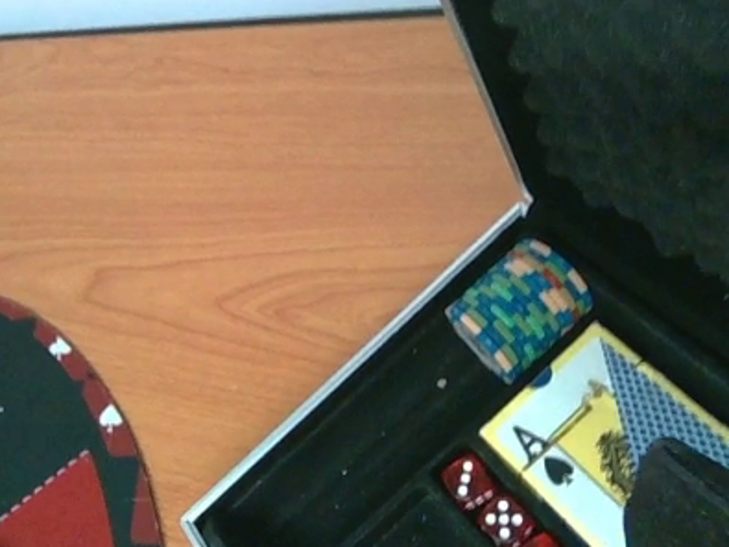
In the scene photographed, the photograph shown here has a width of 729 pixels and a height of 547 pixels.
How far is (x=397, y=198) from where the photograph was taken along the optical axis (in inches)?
15.32

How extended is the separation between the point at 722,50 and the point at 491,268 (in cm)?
16.6

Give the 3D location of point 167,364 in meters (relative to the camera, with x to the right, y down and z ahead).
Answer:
(-0.106, 0.049, 0.382)

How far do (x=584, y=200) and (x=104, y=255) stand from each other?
0.903 feet

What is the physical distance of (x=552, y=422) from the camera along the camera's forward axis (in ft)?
0.956

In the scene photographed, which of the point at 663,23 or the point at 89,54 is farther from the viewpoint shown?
the point at 89,54

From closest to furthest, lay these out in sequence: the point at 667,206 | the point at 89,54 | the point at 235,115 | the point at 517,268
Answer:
1. the point at 667,206
2. the point at 517,268
3. the point at 235,115
4. the point at 89,54

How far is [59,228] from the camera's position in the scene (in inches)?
17.58

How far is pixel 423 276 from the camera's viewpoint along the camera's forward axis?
1.200 feet

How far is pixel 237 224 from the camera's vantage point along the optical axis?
0.410m

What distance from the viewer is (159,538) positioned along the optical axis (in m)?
0.341

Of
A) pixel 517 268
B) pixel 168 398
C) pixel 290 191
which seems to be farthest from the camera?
pixel 290 191

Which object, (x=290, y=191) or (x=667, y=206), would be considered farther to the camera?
(x=290, y=191)

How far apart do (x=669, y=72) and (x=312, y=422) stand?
0.203 meters

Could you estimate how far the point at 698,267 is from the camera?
0.932ft

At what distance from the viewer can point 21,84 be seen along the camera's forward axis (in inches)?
20.59

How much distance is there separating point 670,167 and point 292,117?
10.00 inches

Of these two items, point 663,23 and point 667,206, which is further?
point 667,206

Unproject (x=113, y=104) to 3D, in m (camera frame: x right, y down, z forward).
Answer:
(-0.175, -0.118, 0.482)

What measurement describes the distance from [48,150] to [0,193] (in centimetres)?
4.5

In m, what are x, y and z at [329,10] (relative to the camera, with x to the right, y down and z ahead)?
(-0.023, -0.177, 0.475)

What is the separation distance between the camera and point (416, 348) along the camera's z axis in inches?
12.97

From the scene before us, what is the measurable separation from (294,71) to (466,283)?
0.200m
